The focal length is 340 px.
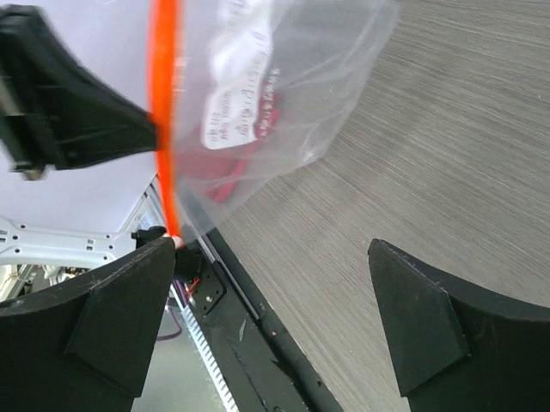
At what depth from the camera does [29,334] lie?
0.206ft

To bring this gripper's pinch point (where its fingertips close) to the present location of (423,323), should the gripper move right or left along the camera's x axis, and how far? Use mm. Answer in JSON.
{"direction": "right", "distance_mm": 45}

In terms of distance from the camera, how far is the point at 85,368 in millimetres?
82

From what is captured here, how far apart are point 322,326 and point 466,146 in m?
0.303

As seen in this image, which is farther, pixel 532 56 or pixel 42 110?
pixel 532 56

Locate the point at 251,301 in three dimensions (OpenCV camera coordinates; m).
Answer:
(-0.043, 0.163, 0.572)

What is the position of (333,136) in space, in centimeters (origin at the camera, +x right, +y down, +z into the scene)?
(9.2, -11.2, 54.6)

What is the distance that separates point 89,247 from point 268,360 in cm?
32.1

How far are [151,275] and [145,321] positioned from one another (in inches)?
0.63

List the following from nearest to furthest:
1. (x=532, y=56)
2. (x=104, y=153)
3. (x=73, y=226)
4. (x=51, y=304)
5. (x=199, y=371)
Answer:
(x=51, y=304) < (x=104, y=153) < (x=532, y=56) < (x=199, y=371) < (x=73, y=226)

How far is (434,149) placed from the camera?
1.443 feet

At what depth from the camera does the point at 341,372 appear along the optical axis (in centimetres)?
43.6

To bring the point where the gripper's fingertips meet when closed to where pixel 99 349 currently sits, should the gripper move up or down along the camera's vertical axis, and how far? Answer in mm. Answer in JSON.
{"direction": "down", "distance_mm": 20}

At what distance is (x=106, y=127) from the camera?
0.809 ft

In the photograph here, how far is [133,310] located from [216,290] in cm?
51.6

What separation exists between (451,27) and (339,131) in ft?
0.688

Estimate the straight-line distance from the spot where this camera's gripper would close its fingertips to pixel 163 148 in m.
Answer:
0.165

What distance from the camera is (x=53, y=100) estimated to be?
222 mm

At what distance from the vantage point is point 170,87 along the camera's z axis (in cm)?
24.1

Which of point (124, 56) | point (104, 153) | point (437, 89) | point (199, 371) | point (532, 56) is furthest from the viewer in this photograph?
point (124, 56)

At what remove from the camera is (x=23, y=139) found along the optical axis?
0.222 meters

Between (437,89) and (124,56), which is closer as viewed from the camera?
(437,89)

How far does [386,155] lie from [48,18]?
0.603 m

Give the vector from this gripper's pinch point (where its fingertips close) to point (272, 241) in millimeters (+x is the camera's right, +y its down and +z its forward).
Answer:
(-3, 42, 416)

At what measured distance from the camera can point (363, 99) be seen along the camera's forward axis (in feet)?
1.738

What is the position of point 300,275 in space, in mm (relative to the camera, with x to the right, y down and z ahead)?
(37, 106, 514)

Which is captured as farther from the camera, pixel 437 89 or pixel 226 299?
pixel 226 299
